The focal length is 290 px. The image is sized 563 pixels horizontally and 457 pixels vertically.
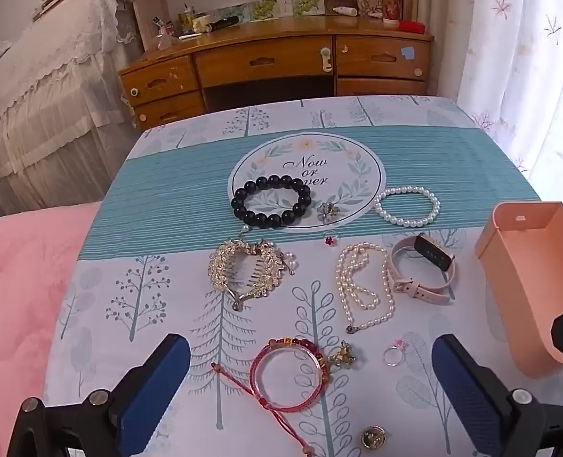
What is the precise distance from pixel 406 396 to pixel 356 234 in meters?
0.169

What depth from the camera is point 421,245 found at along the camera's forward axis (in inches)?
10.12

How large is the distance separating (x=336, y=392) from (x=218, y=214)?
23.8 centimetres

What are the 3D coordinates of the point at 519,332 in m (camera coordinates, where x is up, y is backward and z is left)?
(-0.086, -0.170, -0.199)

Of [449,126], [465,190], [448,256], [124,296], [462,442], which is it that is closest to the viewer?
[462,442]

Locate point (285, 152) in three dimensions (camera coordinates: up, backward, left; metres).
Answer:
(0.110, -0.411, -0.005)

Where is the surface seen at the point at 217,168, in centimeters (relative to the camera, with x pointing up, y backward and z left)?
(8.7, -41.0, 9.4)

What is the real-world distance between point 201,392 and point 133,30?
146.1 cm

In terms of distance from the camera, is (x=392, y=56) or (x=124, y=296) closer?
(x=124, y=296)

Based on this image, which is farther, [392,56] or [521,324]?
[392,56]

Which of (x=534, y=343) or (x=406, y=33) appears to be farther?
(x=406, y=33)

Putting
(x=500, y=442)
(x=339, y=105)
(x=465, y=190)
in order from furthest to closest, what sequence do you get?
(x=339, y=105) → (x=465, y=190) → (x=500, y=442)

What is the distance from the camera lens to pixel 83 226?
584mm

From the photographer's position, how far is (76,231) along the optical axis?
578mm

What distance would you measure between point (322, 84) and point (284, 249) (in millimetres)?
857

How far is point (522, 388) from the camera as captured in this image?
15.4 cm

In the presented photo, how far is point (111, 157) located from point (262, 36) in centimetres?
79.9

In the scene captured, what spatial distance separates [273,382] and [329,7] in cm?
153.5

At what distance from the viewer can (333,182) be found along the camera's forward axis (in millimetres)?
353

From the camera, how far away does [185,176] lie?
0.411 m

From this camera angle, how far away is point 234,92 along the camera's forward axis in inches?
39.40

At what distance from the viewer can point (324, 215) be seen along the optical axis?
1.022ft

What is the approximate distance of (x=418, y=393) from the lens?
0.589ft
